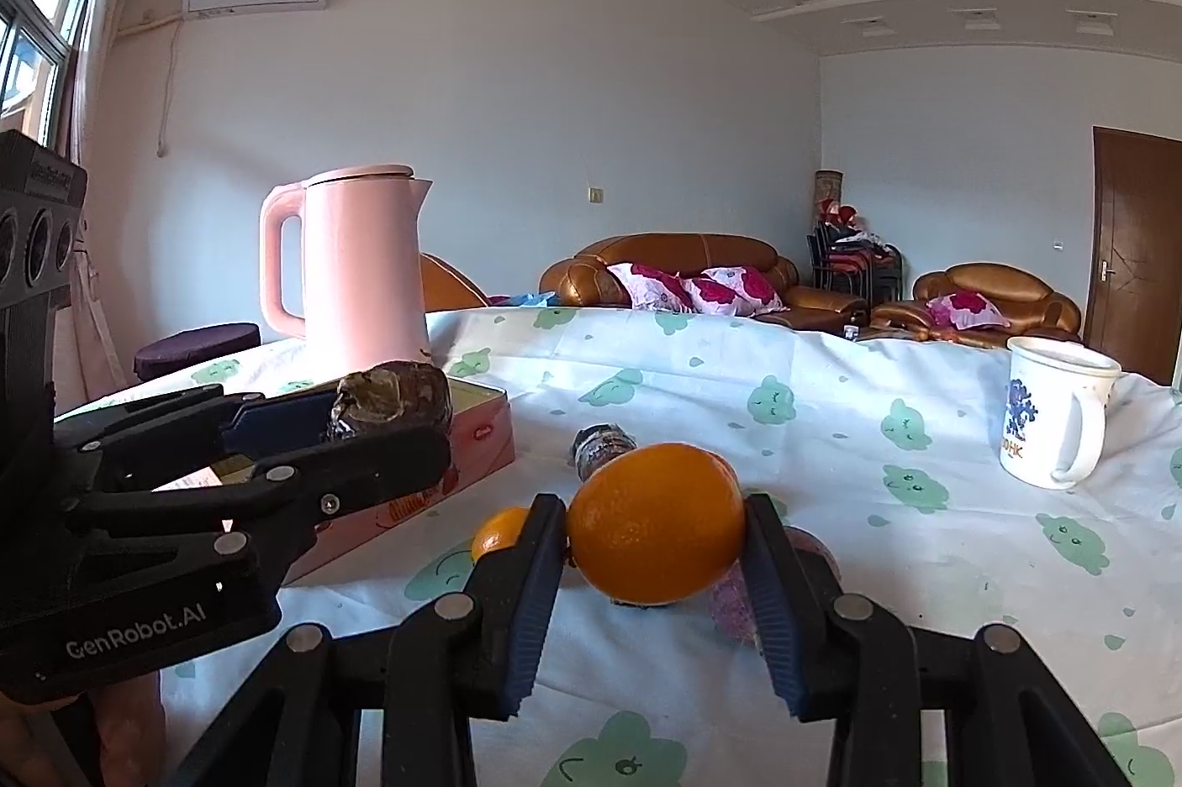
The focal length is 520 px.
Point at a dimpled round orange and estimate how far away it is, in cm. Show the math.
Location: (658, 522)
Edges: (570, 546), (742, 503)
Size in pixels = √((742 − 570)² + (546 − 503)²) = 177 px
Physical size ≈ 3.8 cm
Depth = focal length × physical size / size in pixels = 520 × 3.8 / 177 = 11.2 cm
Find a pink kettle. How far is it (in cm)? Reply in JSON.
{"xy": [364, 317], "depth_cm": 44.7}
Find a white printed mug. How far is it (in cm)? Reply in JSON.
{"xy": [1060, 385], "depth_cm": 26.8}
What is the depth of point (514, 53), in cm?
246.4
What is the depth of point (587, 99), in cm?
283.0
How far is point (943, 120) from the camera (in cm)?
343.3
